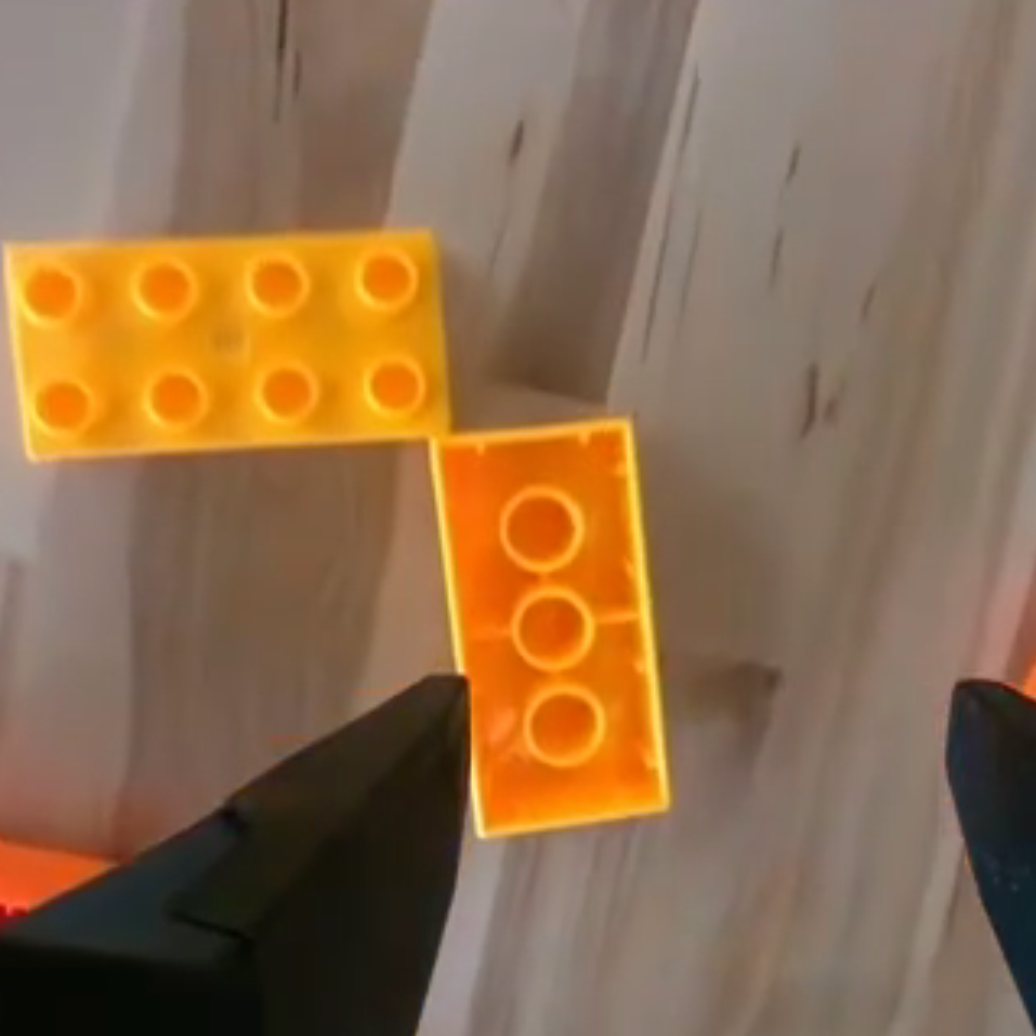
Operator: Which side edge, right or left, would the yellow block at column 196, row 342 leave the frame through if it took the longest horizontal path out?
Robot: right
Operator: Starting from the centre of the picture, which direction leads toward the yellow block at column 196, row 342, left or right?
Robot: left
